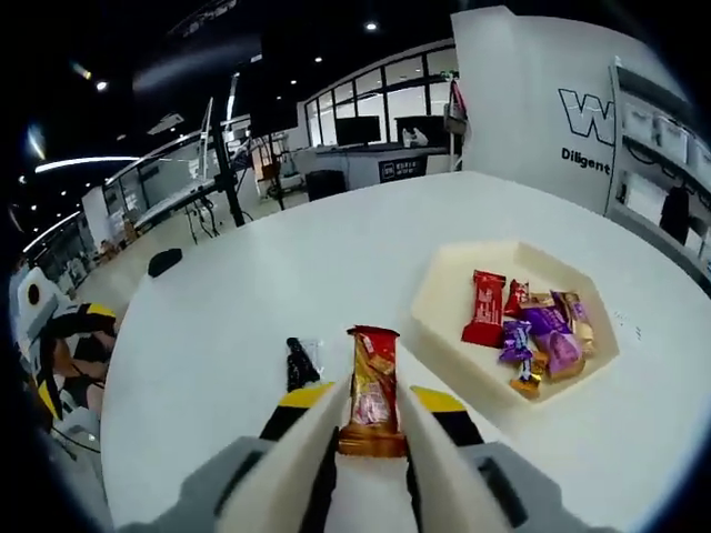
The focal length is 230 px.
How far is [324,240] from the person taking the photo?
14.41 inches

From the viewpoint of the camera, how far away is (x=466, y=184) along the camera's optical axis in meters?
0.63

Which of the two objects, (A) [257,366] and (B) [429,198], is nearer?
(A) [257,366]

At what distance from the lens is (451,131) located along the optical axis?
1.90 m

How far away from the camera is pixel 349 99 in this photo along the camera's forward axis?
3.91 m

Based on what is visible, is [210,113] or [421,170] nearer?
[210,113]

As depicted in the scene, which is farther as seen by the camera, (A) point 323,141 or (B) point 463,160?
(A) point 323,141

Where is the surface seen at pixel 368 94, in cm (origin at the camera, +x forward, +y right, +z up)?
(349.3, -1.0, 361.3)

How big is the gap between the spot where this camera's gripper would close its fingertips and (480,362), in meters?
0.08

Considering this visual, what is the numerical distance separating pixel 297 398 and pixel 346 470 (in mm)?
73

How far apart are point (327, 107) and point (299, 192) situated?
2760 millimetres

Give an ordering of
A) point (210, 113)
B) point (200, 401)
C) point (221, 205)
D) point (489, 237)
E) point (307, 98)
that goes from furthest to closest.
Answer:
point (307, 98), point (221, 205), point (210, 113), point (489, 237), point (200, 401)

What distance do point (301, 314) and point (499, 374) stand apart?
18.8 cm

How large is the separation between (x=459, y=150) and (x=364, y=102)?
283.6cm

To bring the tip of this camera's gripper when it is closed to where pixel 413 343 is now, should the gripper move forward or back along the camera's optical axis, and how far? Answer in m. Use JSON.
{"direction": "forward", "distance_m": 0.061}

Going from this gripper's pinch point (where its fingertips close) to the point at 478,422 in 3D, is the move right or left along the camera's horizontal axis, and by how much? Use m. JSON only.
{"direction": "right", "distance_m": 0.062}

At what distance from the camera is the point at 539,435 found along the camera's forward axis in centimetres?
10.2

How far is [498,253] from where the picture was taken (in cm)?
25.2

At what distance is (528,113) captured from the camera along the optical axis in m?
1.42

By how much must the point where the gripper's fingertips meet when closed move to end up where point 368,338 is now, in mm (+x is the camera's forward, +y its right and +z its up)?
(18, -12, 19)

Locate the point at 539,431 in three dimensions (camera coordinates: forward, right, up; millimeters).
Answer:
(105, 119, -106)

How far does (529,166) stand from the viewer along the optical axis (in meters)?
1.72

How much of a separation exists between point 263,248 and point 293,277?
0.13 meters

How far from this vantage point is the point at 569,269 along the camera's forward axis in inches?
7.69

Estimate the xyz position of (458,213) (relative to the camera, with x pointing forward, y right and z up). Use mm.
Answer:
(422, 175, 131)

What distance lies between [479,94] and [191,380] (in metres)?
2.72

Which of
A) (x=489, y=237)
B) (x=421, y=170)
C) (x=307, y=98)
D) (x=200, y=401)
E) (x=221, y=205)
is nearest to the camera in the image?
(x=200, y=401)
